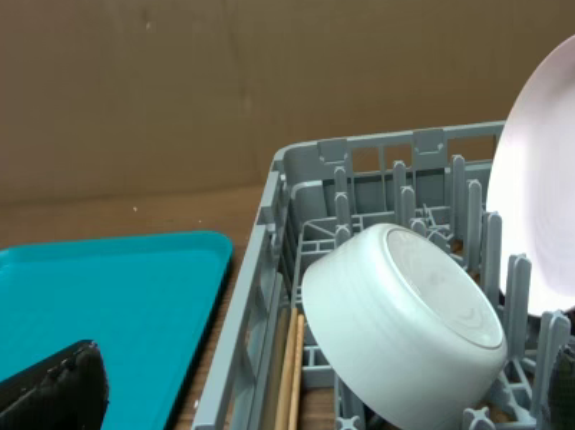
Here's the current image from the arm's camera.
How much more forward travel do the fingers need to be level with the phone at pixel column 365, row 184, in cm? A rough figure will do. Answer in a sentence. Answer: This image doesn't seem to have a phone in it.
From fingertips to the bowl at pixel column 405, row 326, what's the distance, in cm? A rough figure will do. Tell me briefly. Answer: Looks like 12 centimetres.
